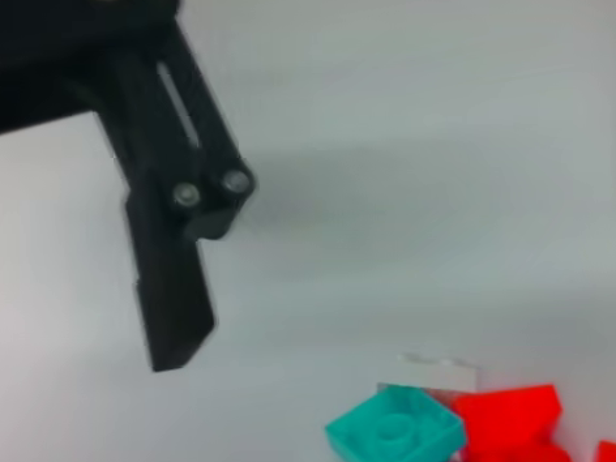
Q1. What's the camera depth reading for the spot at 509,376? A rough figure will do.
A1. 27 cm

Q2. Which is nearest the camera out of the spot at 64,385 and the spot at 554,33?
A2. the spot at 64,385

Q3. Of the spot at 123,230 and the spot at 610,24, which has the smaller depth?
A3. the spot at 123,230

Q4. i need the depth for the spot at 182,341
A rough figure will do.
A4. 16 cm

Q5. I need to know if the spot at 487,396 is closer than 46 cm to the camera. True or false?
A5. true

